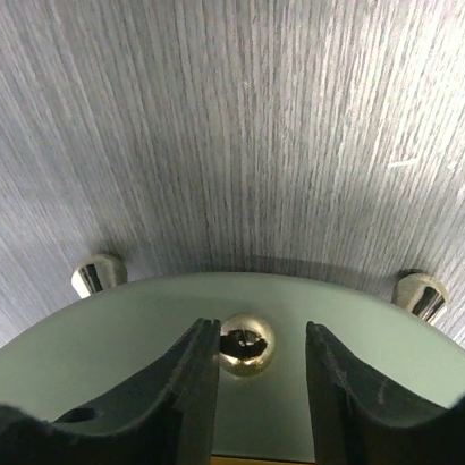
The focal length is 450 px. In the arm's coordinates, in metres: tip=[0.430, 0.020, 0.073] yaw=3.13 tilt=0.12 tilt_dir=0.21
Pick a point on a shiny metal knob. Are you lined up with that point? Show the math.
Shiny metal knob: at (247, 344)
Spot straight below the gripper: (280, 208)
Offset right in the picture ≈ -0.006 m
Offset up in the picture ≈ -0.009 m
Picture right, in the arm's axes = (cos(yaw), sin(yaw)) = (cos(3.13), sin(3.13)) = (-1.000, 0.012)
Picture up, in the arm's axes = (-sin(yaw), cos(yaw)) = (-0.012, -1.000)
Move = offset right × picture right + offset up × picture up = -0.006 × (-1.000, 0.012) + (-0.009) × (-0.012, -1.000) = (0.006, 0.009) m
New position = tip + move = (0.430, 0.020) + (0.006, 0.009) = (0.436, 0.029) m
Distance to move = √(0.006² + 0.009²) = 0.011 m
Lined up (within 0.02 m)? 0.011 < 0.02, so yes
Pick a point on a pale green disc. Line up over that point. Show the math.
Pale green disc: at (136, 340)
Spot straight below the gripper: (280, 208)
Offset right in the picture ≈ -0.047 m
Offset up in the picture ≈ -0.016 m
Picture right, in the arm's axes = (cos(yaw), sin(yaw)) = (cos(3.13), sin(3.13)) = (-1.000, 0.012)
Picture up, in the arm's axes = (-sin(yaw), cos(yaw)) = (-0.012, -1.000)
Move = offset right × picture right + offset up × picture up = -0.047 × (-1.000, 0.012) + (-0.016) × (-0.012, -1.000) = (0.047, 0.015) m
New position = tip + move = (0.430, 0.020) + (0.047, 0.015) = (0.477, 0.035) m
Distance to move = √(0.047² + 0.015²) = 0.049 m
Lined up before moving (within 0.02 m)? 0.049 ≥ 0.02, so no
